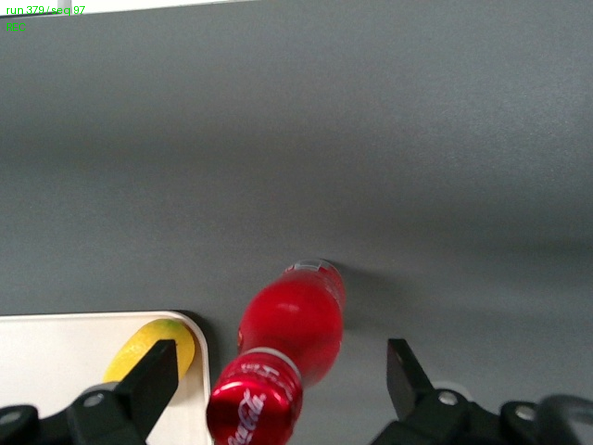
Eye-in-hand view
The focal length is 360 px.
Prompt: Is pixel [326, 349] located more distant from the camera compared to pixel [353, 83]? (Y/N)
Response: N

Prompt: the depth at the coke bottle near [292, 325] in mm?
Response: 148 millimetres

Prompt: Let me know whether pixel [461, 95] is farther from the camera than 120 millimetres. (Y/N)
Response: Y

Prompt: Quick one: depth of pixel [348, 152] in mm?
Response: 279 millimetres

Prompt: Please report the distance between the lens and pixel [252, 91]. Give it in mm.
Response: 286 millimetres

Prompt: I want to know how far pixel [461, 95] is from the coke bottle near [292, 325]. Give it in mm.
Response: 224 millimetres

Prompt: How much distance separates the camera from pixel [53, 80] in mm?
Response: 303 millimetres

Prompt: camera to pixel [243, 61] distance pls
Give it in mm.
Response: 287 millimetres

